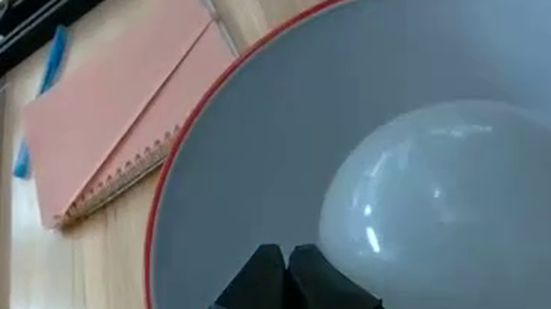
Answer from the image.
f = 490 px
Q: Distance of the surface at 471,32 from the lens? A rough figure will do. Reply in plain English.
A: That's 14 cm.
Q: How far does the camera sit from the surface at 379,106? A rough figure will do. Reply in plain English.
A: 15 cm from the camera.
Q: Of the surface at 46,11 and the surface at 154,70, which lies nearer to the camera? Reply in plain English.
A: Going with the surface at 154,70.
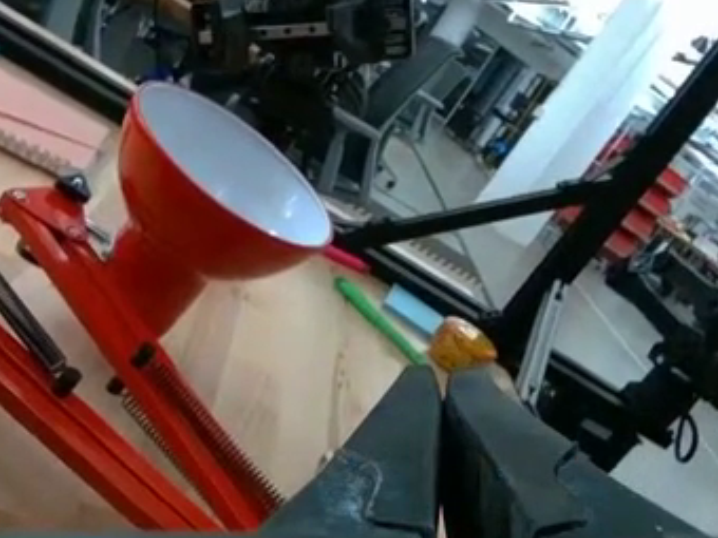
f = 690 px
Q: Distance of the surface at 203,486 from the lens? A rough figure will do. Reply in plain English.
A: That's 30 cm.
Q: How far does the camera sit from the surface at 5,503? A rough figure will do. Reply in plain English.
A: 27 cm from the camera.
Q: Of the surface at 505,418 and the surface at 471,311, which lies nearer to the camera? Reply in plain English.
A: Going with the surface at 505,418.
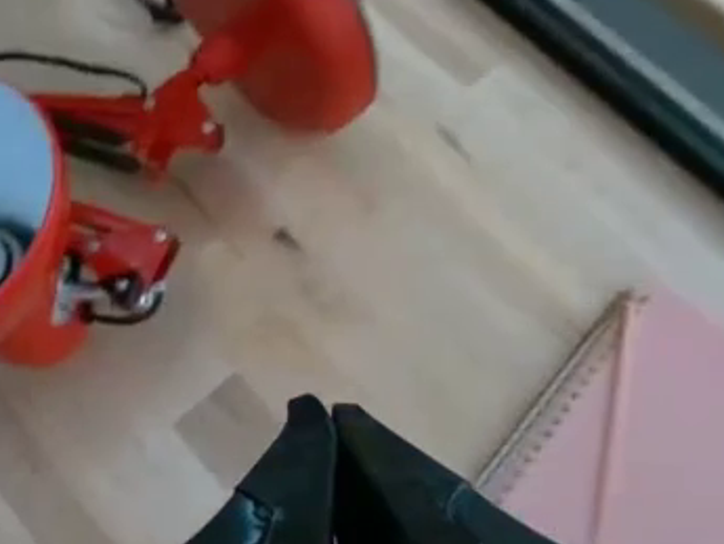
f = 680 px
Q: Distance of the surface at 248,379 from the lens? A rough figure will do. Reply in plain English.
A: That's 35 cm.
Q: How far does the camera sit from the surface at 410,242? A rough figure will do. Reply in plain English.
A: 39 cm from the camera.
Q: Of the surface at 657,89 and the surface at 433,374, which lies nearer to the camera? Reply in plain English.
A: Going with the surface at 433,374.
